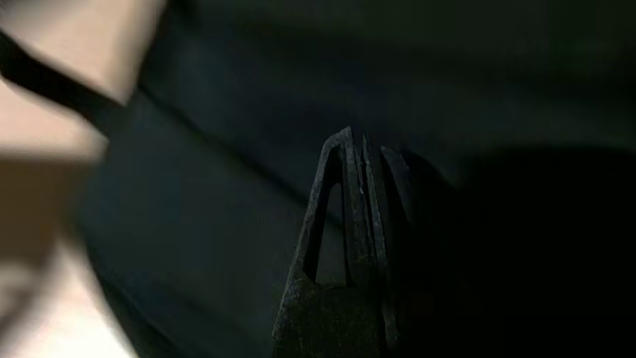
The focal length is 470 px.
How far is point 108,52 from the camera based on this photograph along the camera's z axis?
1.092 feet

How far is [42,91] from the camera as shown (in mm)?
328

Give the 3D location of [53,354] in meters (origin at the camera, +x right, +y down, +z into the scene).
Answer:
(-0.150, 0.099, 0.269)

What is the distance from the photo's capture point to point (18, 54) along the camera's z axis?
13.38 inches

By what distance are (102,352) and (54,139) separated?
0.145m

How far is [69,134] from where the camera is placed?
315mm

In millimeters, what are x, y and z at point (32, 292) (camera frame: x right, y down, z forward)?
(-172, 68, 283)

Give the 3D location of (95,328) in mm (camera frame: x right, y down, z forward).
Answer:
(-127, 85, 270)

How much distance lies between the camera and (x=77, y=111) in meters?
0.321

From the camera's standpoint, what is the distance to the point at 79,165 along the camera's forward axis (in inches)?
12.06

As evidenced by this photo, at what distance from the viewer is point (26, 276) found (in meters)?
0.287

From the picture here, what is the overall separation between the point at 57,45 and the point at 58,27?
1.6cm

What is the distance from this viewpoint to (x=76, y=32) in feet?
1.120

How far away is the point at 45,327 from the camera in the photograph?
274mm
